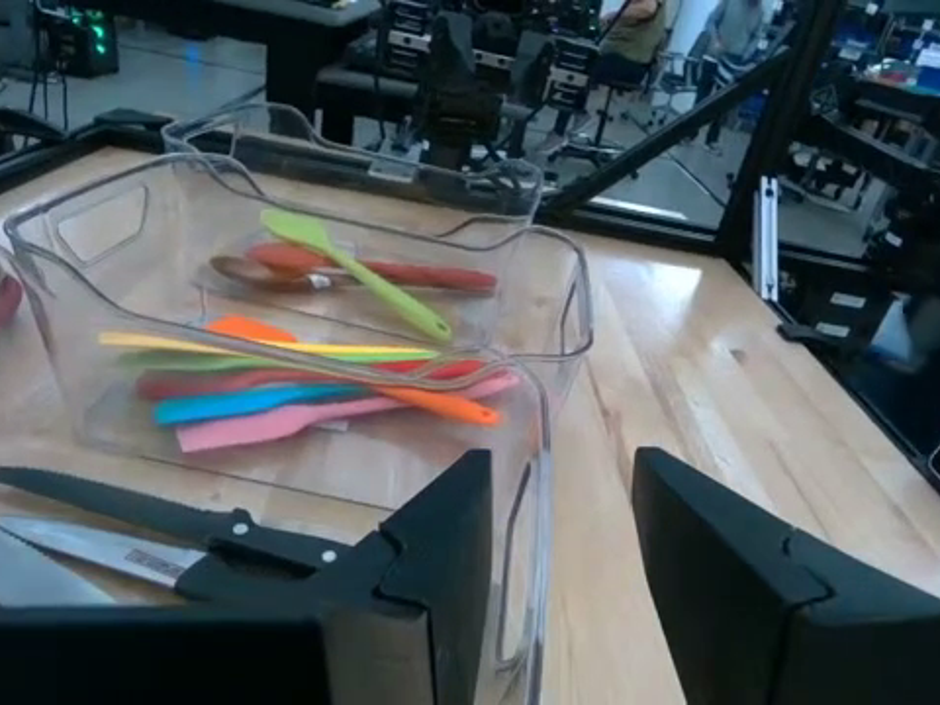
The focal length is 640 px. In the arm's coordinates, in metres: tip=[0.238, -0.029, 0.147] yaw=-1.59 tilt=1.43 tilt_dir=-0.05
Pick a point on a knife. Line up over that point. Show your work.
Knife: pixel (10, 570)
Spot straight below the gripper: below the picture
Gap right in the picture ≈ -0.161 m
Gap up in the picture ≈ 0.075 m
Picture right, in the arm's axes = (cos(yaw), sin(yaw)) = (cos(-1.59), sin(-1.59)) = (-0.019, -1.000)
Picture up, in the arm's axes = (-sin(yaw), cos(yaw)) = (1.000, -0.019)
Move = gap right × picture right + gap up × picture up = -0.161 × (-0.019, -1.000) + 0.075 × (1.000, -0.019) = (0.078, 0.160) m
New position = tip + move = (0.238, -0.029) + (0.078, 0.160) = (0.316, 0.131) m
Length of the move = √(0.078² + 0.160²) = 0.178 m
Lined up already (within 0.02 m)? 0.178 ≥ 0.02, so no
